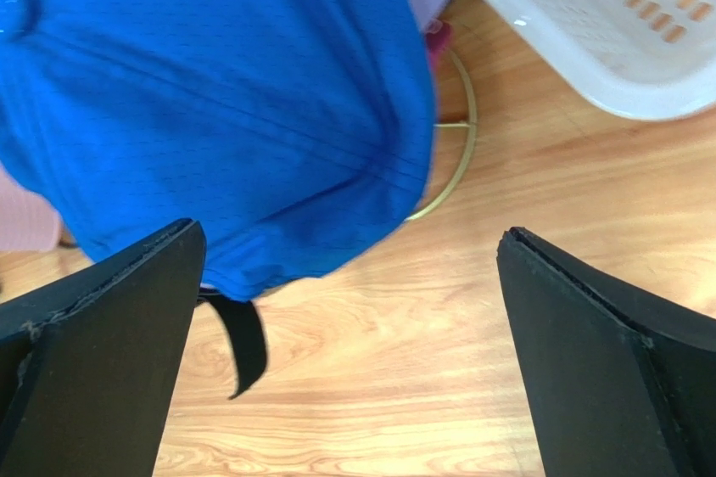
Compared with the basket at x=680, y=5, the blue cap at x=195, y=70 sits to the left in the photo.
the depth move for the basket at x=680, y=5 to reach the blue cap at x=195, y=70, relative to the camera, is closer
